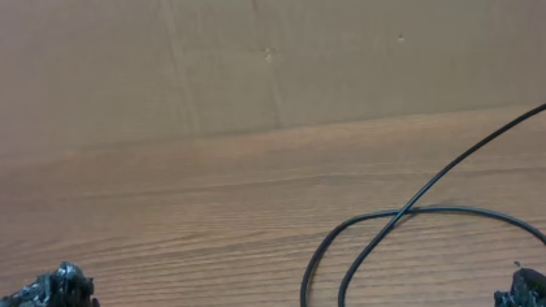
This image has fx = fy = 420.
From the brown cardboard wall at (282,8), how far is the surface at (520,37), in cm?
approximately 32.0 centimeters
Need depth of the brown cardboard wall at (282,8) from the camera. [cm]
approximately 58.2 centimeters
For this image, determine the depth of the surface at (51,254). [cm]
approximately 48.6 centimeters
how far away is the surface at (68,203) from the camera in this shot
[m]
approximately 0.589 meters
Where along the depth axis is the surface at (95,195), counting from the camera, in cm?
approximately 59.1 centimeters
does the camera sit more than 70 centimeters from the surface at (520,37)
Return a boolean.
false
